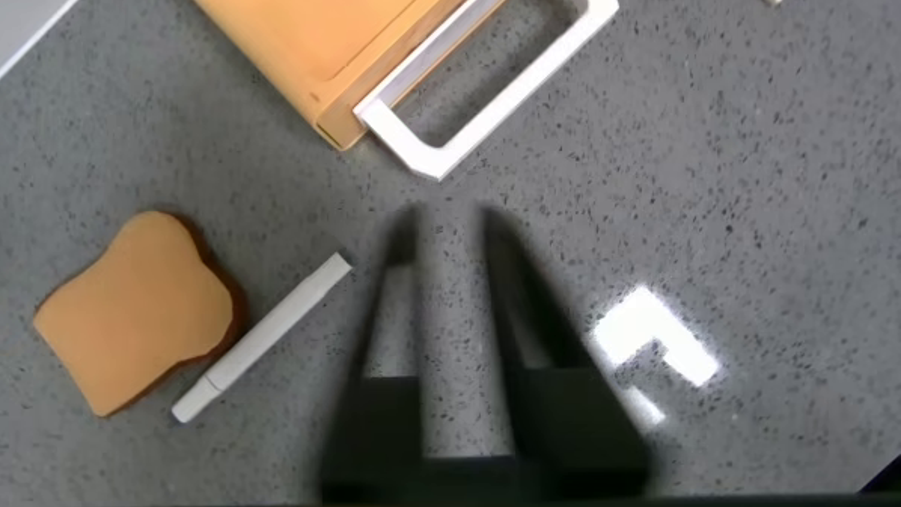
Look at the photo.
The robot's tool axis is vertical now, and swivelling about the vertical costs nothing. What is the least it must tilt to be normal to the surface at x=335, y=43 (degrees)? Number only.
1
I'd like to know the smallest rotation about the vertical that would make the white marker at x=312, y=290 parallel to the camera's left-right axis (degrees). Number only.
43
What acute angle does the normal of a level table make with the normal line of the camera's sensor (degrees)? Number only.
1
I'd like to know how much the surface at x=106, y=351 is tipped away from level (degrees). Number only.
1
